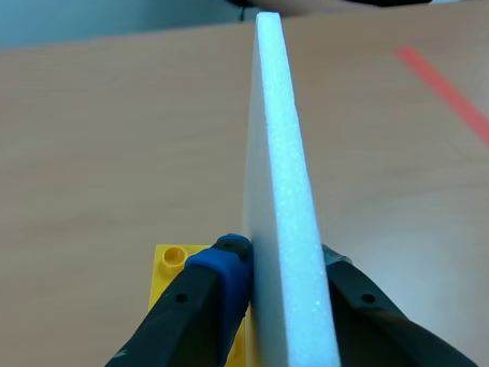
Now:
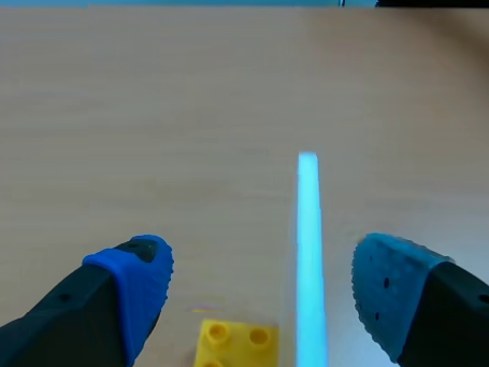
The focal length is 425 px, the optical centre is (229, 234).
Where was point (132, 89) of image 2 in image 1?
[19, 122]
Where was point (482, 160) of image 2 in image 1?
[341, 146]
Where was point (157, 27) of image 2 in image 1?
[43, 57]
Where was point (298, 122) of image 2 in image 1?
[176, 132]
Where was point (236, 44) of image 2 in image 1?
[120, 65]
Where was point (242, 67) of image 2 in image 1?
[125, 86]
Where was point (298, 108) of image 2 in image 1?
[177, 119]
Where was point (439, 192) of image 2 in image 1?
hidden
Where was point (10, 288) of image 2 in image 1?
out of view
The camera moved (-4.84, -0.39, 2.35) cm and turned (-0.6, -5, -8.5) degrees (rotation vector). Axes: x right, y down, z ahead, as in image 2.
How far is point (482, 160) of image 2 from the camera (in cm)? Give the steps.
Same point in image 1: (341, 146)
Lens distortion: small
Corrected for the turn = (341, 146) rotated by (0.6, 5, 8.5) degrees = (394, 160)
Disparity in x = 394 − 482 = -88 px
Pixels from centre = 394 − 229 = 165 px
Depth = (focal length × move right − pixels from centre × move ahead) / disparity = (425 × (-4.84) − 165 × 2.35) / (-88) = (-2057 − 387.75) / (-88) = -2444.75 / (-88) = 27.8 cm
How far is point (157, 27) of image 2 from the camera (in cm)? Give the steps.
Same point in image 1: (43, 57)
Lens distortion: small
Corrected for the turn = (43, 57) rotated by (0.6, 5, 8.5) degrees = (112, 35)
Disparity in x = 112 − 157 = -45 px
Pixels from centre = 112 − 229 = -117 px
Depth = (focal length × move right − pixels from centre × move ahead) / disparity = (425 × (-4.84) − (-117) × 2.35) / (-45) = (-2057 − (-274.95)) / (-45) = -1782.05 / (-45) = 39.6 cm
